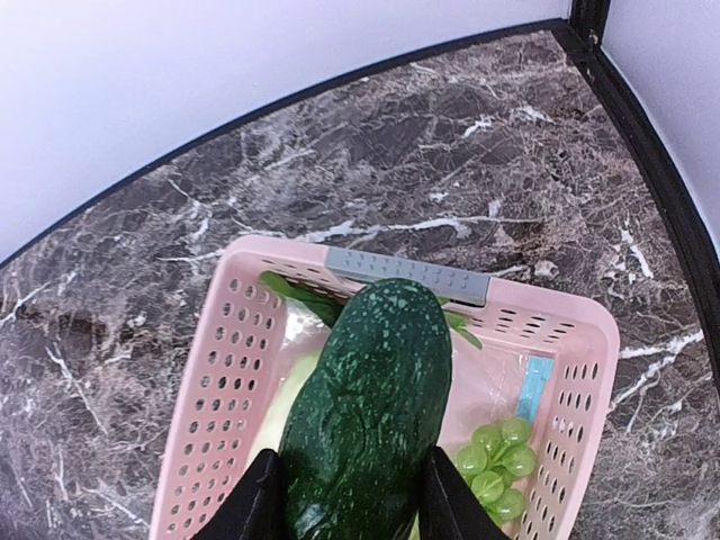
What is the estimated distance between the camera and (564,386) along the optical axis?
0.189m

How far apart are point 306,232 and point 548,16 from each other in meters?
0.327

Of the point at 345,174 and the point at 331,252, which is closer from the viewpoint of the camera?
the point at 331,252

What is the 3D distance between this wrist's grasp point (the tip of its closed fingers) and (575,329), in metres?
0.131

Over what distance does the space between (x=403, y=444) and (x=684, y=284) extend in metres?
0.253

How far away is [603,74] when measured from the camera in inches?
10.53

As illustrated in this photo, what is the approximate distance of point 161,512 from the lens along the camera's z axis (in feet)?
0.586

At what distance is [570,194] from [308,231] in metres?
0.200

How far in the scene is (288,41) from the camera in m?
0.305

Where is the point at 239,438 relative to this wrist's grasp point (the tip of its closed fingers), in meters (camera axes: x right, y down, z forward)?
(-0.077, 0.064, 0.150)

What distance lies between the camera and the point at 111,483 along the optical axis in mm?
293

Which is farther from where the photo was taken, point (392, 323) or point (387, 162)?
point (387, 162)

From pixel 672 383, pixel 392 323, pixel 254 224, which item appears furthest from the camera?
pixel 254 224

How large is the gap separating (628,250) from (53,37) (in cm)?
49.1

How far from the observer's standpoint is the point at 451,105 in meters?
0.291

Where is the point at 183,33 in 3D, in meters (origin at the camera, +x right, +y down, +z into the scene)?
(-0.144, -0.207, 0.270)

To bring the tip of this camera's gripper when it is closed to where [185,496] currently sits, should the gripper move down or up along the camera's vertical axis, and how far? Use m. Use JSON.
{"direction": "down", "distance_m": 0.088}

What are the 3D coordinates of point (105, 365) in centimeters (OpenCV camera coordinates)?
(-25.0, 9.6, 33.2)

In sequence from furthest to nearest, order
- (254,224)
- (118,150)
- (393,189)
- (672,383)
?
(118,150) → (254,224) → (393,189) → (672,383)

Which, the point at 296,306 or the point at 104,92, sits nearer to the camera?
the point at 296,306

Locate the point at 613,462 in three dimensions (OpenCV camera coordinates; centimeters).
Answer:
(16.8, 12.2, 18.5)

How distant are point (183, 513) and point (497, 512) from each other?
18.9cm

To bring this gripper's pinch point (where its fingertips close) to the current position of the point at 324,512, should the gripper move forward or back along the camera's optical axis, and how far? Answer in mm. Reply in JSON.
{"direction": "back", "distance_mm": 29}

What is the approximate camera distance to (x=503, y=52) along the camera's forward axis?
11.46 inches

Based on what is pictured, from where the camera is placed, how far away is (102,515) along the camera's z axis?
0.939 feet

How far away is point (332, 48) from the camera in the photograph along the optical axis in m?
0.321

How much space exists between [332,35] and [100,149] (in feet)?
0.944
